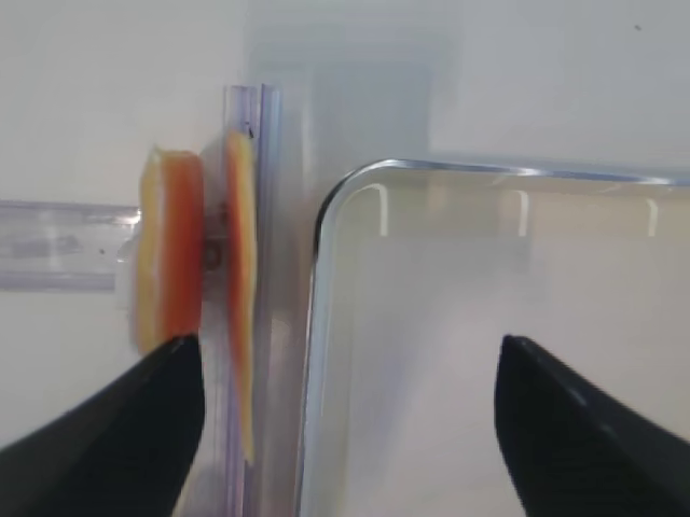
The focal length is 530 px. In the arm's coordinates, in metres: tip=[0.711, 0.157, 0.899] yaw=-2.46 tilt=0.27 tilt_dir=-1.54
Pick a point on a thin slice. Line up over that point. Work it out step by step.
Thin slice: pixel (243, 312)
Where the gripper would land: (304, 258)
Error right in the image: about -0.025 m
Error up in the image: about 0.005 m (measured parallel to the ground, though from here the point appears below the landing spot)
Image right, in the arm's axes = (cos(yaw), sin(yaw)) = (cos(-2.46), sin(-2.46)) = (-0.777, -0.630)
Image up, in the arm's axes = (-sin(yaw), cos(yaw)) = (0.630, -0.777)
Move = error right * image right + error up * image up = -0.025 * (-0.777, -0.630) + 0.005 * (0.630, -0.777) = (0.023, 0.012) m
Target = tip + move = (0.711, 0.157) + (0.023, 0.012) = (0.734, 0.169) m
Distance to move = sqrt(0.023^2 + 0.012^2) = 0.026 m
Lined up before moving (within 0.02 m)? 0.026 >= 0.02, so no
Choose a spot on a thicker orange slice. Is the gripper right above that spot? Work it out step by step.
Thicker orange slice: pixel (170, 253)
Where the gripper would land: (304, 258)
Error right in the image: about -0.042 m
Error up in the image: about 0.021 m
Image right, in the arm's axes = (cos(yaw), sin(yaw)) = (cos(-2.46), sin(-2.46)) = (-0.777, -0.630)
Image up, in the arm's axes = (-sin(yaw), cos(yaw)) = (0.630, -0.777)
Move = error right * image right + error up * image up = -0.042 * (-0.777, -0.630) + 0.021 * (0.630, -0.777) = (0.046, 0.010) m
Target = tip + move = (0.711, 0.157) + (0.046, 0.010) = (0.757, 0.167) m
Distance to move = sqrt(0.046^2 + 0.010^2) = 0.047 m
Lined up (within 0.02 m)? 0.047 >= 0.02, so no
